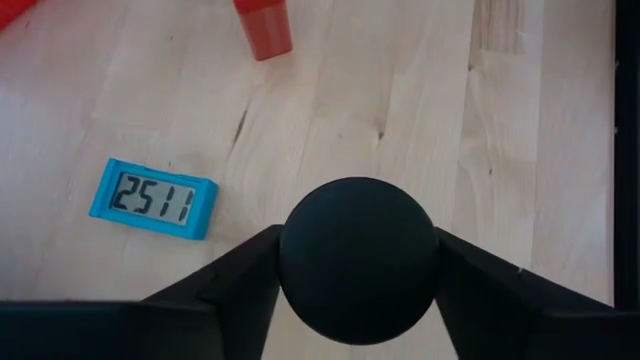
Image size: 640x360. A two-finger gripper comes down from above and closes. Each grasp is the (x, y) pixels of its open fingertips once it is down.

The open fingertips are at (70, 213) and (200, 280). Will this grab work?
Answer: No

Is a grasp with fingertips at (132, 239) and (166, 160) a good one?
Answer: Yes

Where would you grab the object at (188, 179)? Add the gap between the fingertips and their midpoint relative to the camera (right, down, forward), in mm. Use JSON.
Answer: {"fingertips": [[146, 248], [175, 157]], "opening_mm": 57, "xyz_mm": [-97, 11, 192]}

